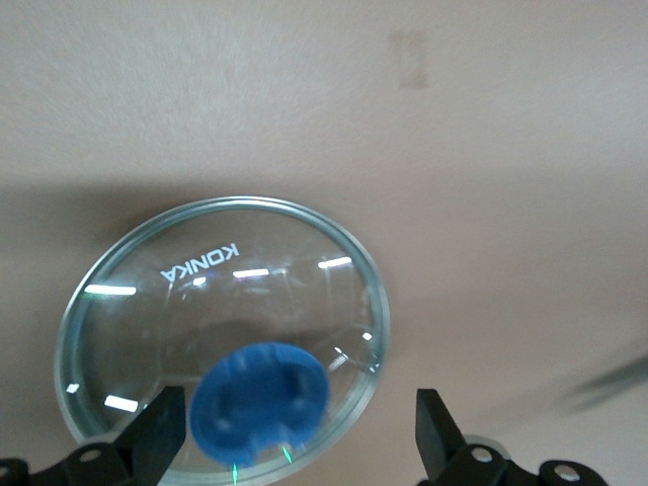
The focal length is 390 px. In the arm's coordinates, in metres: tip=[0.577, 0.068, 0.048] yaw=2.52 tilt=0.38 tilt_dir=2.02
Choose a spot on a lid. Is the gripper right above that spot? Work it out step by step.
Lid: at (244, 301)
Spot straight below the gripper: (295, 379)
Offset right in the picture ≈ -0.014 m
Offset up in the picture ≈ 0.022 m
Picture right, in the arm's axes = (cos(yaw), sin(yaw)) = (cos(2.52), sin(2.52)) = (-0.813, 0.582)
Picture up, in the arm's axes = (-sin(yaw), cos(yaw)) = (-0.582, -0.813)
Move = offset right * picture right + offset up * picture up = -0.014 * (-0.813, 0.582) + 0.022 * (-0.582, -0.813) = (-0.001, -0.026) m
Goal = tip + move = (0.577, 0.068) + (-0.001, -0.026) = (0.576, 0.042) m
Length of the move = sqrt((-0.001)^2 + (-0.026)^2) = 0.026 m
Lined up (within 0.02 m)? 0.026 >= 0.02, so no
